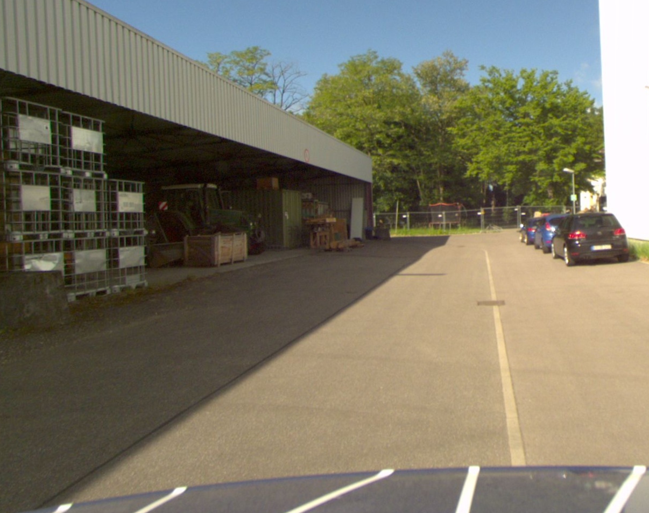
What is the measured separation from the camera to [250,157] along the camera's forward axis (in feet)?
92.1

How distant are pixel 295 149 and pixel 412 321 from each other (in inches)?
548

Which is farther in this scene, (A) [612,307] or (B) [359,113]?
(B) [359,113]

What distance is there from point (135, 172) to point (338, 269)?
18116mm

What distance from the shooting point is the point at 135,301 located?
38.0ft

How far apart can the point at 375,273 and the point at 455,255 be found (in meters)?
6.52

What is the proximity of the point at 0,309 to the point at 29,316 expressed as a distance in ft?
1.06

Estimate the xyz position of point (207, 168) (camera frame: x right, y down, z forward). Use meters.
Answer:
(-6.18, -5.20, 31.70)

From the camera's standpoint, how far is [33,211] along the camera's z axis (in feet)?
32.3

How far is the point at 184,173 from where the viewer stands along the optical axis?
108 feet

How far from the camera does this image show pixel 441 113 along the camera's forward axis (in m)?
47.7

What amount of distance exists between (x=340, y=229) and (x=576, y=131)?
25.9 meters

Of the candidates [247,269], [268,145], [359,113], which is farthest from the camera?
[359,113]

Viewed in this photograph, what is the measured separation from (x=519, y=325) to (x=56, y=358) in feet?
19.9

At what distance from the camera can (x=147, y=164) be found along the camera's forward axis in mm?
29537

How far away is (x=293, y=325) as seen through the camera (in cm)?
812

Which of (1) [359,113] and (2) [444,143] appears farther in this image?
(2) [444,143]

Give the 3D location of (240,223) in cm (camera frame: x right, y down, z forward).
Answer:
(-290, -134, 2095)

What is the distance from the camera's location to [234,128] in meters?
16.0

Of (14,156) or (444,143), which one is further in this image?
(444,143)

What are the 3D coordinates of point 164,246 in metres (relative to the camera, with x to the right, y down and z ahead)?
(-4.75, -0.37, 18.28)

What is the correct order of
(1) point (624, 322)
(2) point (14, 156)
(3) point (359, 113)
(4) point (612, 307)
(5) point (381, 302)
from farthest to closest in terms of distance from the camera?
1. (3) point (359, 113)
2. (2) point (14, 156)
3. (5) point (381, 302)
4. (4) point (612, 307)
5. (1) point (624, 322)

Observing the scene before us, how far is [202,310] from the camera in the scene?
10039mm
